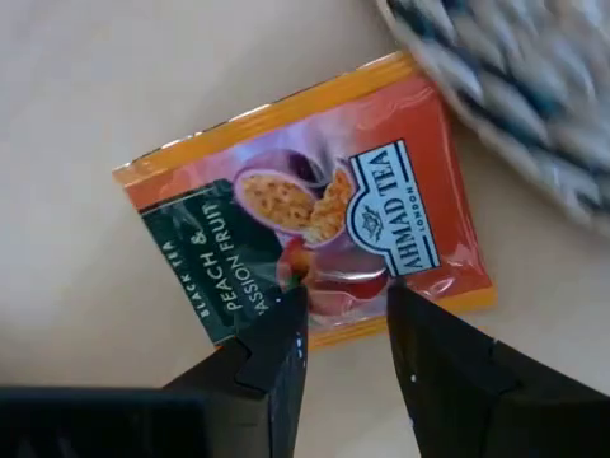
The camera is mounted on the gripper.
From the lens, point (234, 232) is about 10.0 cm away.
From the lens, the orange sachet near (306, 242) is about 9.9 cm away.
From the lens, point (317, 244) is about 9.9 cm away.
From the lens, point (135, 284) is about 10.9 cm away.
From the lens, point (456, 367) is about 6.7 cm away.
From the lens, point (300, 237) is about 9.9 cm away.
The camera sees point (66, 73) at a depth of 9.5 cm.
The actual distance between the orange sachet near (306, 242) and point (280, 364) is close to 3.8 cm.
